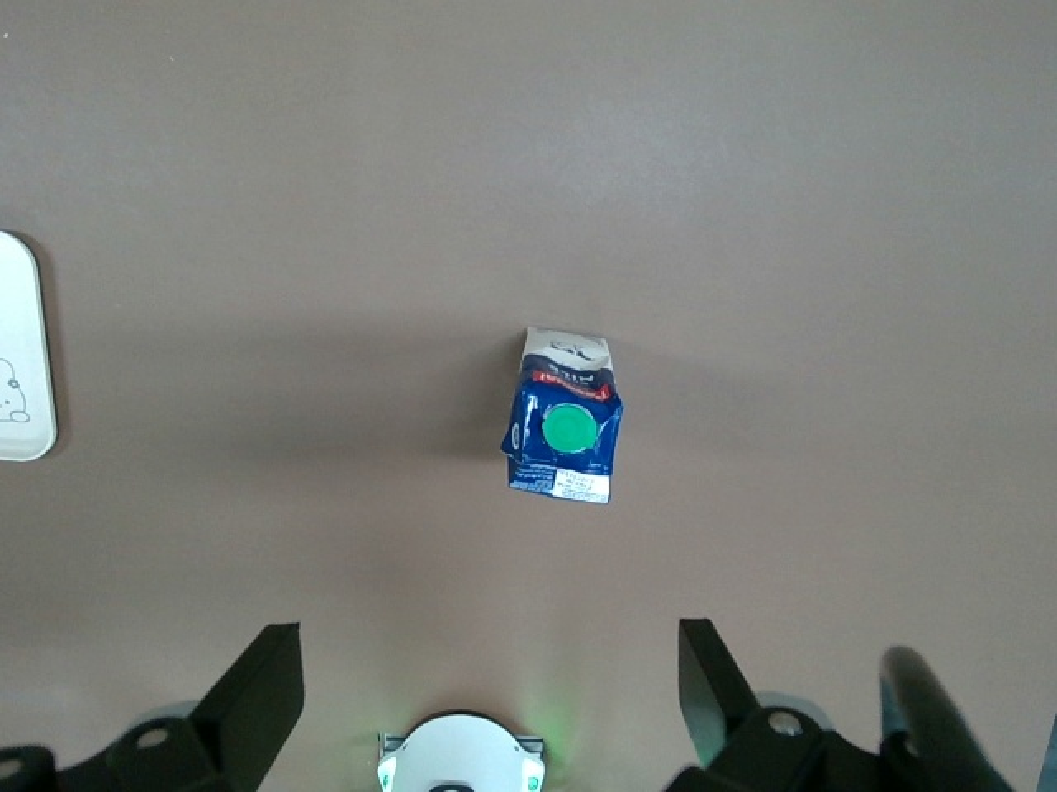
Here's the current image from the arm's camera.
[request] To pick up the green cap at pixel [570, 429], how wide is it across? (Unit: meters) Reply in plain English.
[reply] Measured across, the green cap at pixel [570, 429] comes to 0.035 m.
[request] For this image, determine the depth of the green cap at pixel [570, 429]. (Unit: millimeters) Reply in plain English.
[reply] The green cap at pixel [570, 429] is at a depth of 413 mm.
